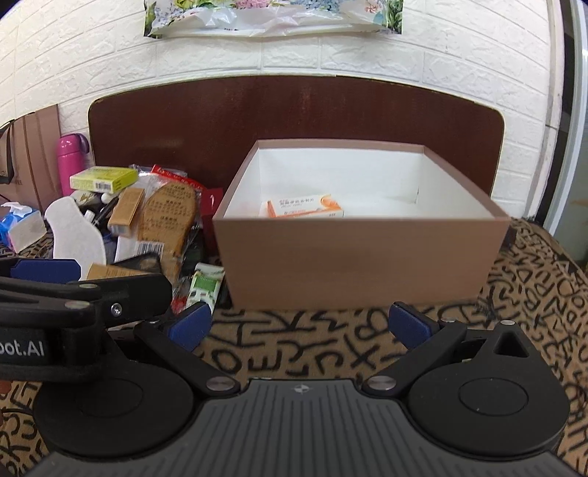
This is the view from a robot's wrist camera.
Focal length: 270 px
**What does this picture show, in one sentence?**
A black robotic gripper faces a patterned surface with a large open container and a pile of assorted items, in front of a white brick wall.

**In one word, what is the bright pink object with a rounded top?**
Bottle

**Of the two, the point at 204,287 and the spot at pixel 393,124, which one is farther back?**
The spot at pixel 393,124

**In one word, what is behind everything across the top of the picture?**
Wall

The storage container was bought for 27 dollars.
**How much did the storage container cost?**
27 dollars

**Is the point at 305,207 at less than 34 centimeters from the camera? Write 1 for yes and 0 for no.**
0

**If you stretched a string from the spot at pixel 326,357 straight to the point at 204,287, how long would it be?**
15.3 centimeters

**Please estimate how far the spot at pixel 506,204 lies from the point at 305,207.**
53.5 centimeters

